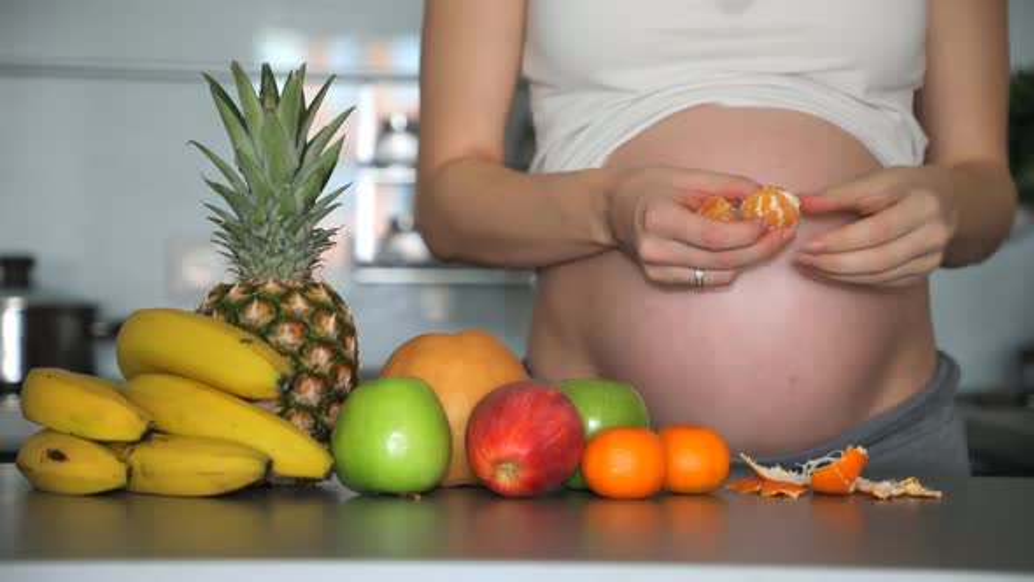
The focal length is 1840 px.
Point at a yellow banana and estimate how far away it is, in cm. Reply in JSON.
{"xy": [228, 423], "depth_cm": 117.5}
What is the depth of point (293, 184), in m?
1.340
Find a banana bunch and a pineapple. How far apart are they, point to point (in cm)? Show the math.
Banana bunch: at (167, 414), depth ≈ 119.2 cm
Pineapple: at (283, 242), depth ≈ 135.3 cm
Offset in the image plane ≈ 12.7 cm
Depth offset = 135.3 − 119.2 = 16.1 cm
Straight-line distance = √(offset in the image plane² + depth offset²) = √(12.7² + 16.1²) = 20.5 cm
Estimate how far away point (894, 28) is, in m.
1.541
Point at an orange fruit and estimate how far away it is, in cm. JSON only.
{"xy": [456, 381], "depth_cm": 124.4}
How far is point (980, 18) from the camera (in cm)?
160.0
